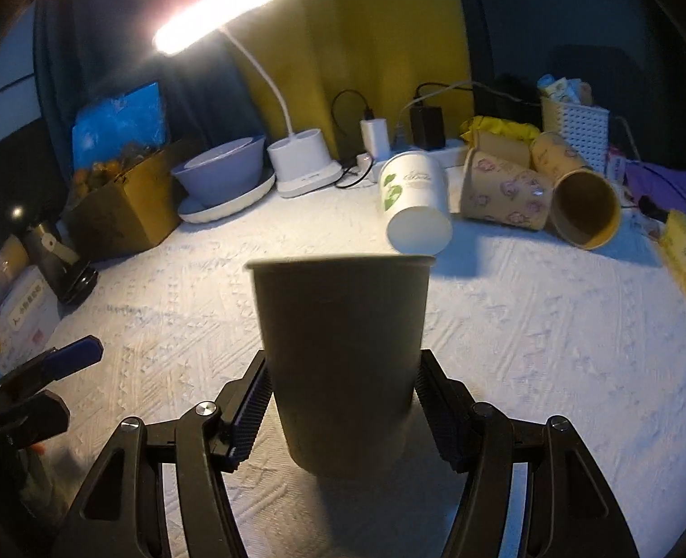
From the camera, the spot at (363, 250) is more distant than the spot at (523, 274) by 6.7 cm.
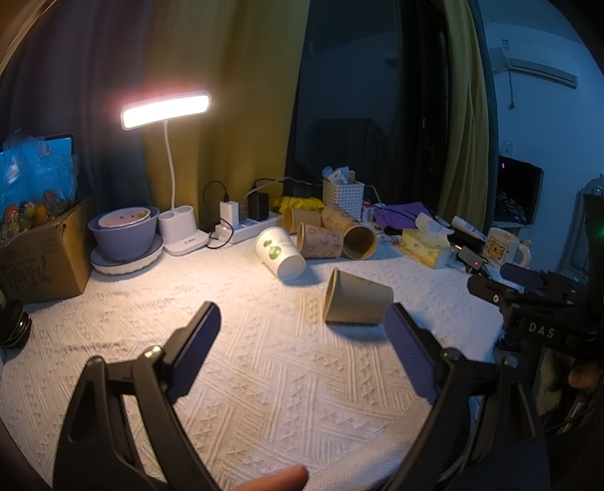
From the camera, the spot at (495, 191) is more distant than the spot at (267, 79) by 42.6 cm.
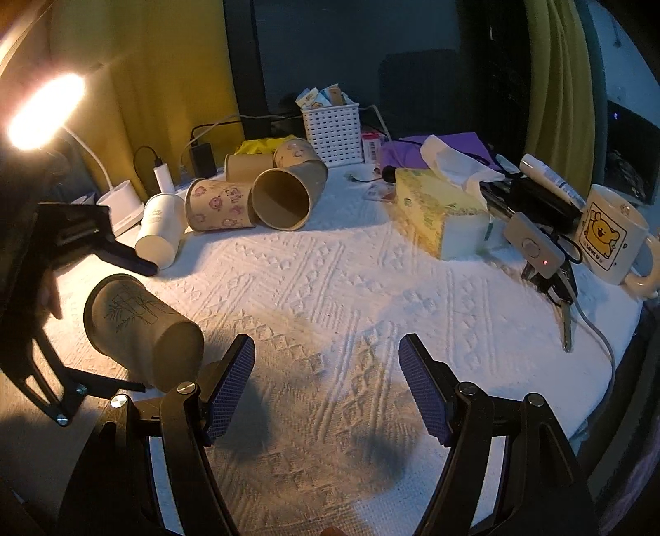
From the camera, the spot at (334, 88) is more distant than the spot at (398, 337) by 20.7 cm.
